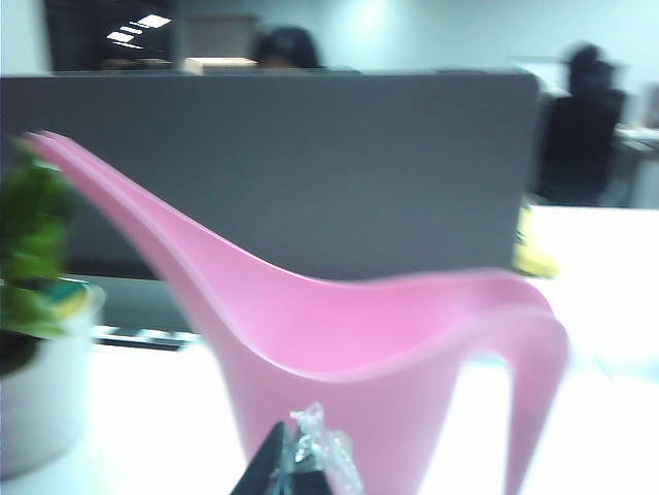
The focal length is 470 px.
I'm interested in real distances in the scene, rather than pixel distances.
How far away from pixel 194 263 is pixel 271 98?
0.379 m

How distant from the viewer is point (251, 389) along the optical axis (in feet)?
0.851

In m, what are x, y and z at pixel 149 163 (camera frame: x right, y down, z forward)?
(-0.268, -0.119, 0.678)

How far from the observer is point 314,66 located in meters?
1.278

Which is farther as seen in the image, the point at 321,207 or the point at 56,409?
the point at 321,207

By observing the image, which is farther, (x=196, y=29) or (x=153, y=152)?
(x=196, y=29)

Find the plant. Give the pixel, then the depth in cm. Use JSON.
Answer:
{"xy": [36, 310], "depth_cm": 31.6}

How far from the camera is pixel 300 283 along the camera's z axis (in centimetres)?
33.3

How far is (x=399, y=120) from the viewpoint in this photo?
586 mm

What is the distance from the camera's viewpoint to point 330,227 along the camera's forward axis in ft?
2.137

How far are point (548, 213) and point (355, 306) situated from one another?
1.052 meters

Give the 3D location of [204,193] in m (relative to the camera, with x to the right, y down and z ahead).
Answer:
(-0.188, -0.076, 0.674)

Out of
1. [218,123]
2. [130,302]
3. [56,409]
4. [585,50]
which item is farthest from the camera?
[585,50]

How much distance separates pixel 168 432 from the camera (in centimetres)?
46.1

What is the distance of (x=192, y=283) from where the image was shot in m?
0.270

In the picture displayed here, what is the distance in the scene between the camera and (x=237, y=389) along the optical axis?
0.882ft

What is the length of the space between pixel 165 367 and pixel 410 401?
0.408m

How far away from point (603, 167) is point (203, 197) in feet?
9.537
